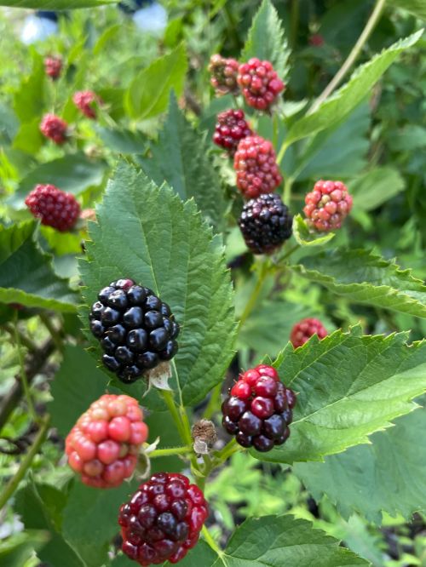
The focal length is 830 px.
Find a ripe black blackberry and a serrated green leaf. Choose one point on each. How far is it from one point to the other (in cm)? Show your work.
Ripe black blackberry: pixel (133, 329), depth ≈ 19.3 cm
Serrated green leaf: pixel (169, 270), depth ≈ 21.8 cm
Gap in the image plane ≈ 1.6 cm
Depth gap = 21.8 - 19.3 = 2.5 cm
Total distance = sqrt(gap in the image plane^2 + depth gap^2) = sqrt(1.6^2 + 2.5^2) = 3.0 cm
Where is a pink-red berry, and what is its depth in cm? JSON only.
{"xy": [106, 441], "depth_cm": 17.5}
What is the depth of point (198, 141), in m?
0.26
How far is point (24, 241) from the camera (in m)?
0.24
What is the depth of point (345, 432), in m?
0.20
